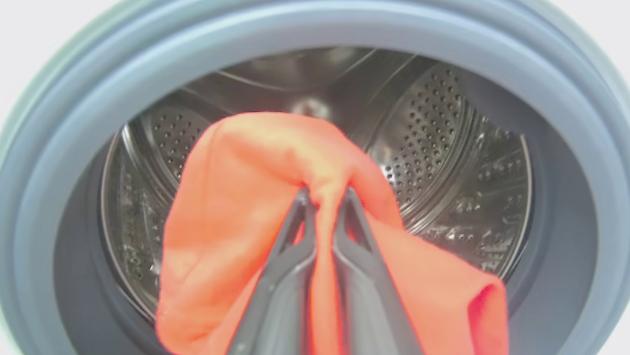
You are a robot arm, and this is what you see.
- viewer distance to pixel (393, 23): 13 cm
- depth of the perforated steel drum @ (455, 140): 58 cm
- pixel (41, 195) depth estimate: 16 cm
